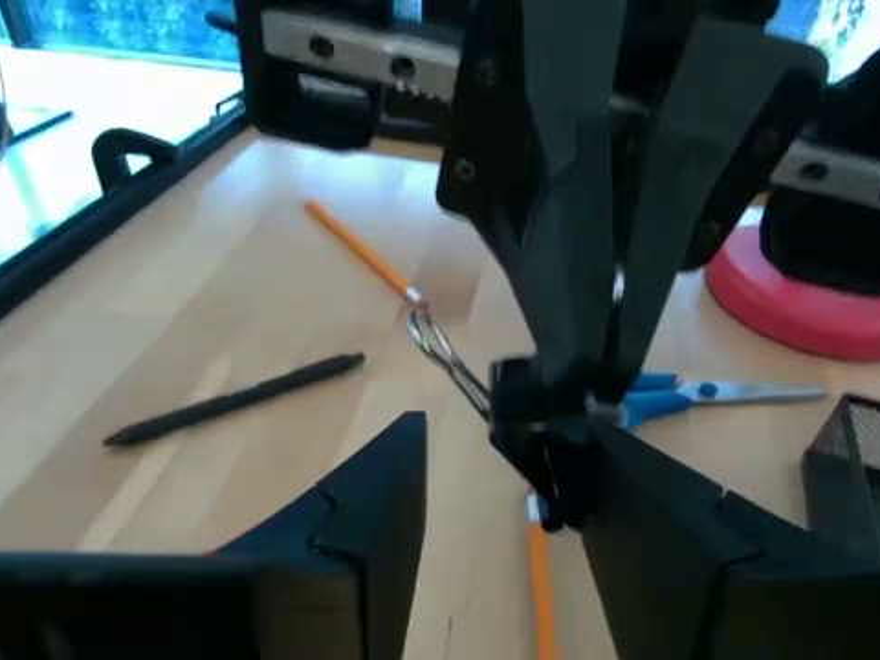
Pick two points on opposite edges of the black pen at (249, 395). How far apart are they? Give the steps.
Physical span ≈ 14.3 cm
Opposite edges: (106, 444), (363, 357)
Span in the image = sqrt((363 - 106)^2 + (444 - 357)^2) = 271 px
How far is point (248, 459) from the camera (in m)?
0.30
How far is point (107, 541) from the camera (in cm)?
26.2
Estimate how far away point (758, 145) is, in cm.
12.8
